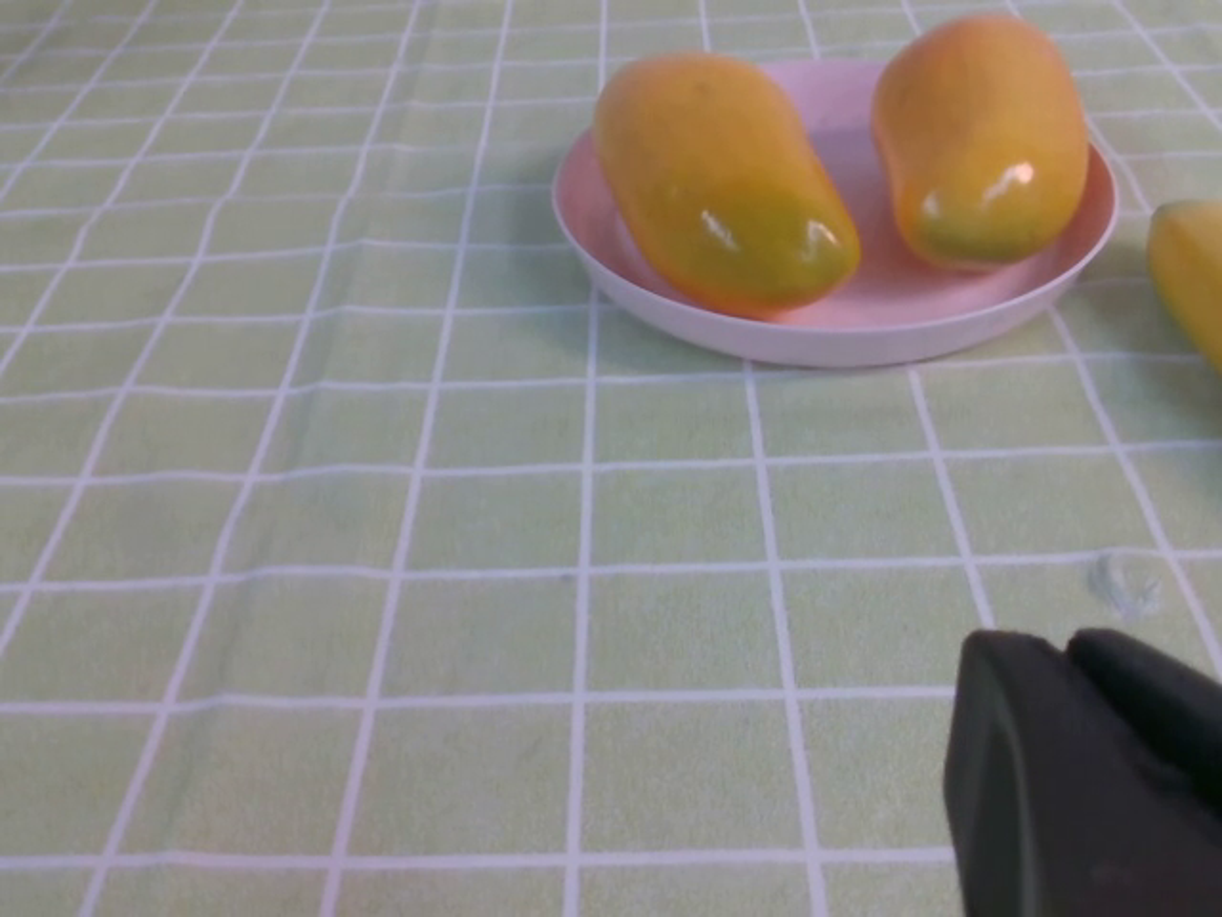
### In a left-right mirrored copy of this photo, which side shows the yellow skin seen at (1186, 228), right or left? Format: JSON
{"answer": "left"}

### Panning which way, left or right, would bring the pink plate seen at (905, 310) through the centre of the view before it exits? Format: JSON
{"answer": "right"}

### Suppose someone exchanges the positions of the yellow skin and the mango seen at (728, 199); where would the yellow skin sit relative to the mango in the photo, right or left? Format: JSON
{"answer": "left"}

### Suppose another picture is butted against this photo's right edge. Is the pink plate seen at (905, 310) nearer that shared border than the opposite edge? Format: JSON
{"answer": "yes"}

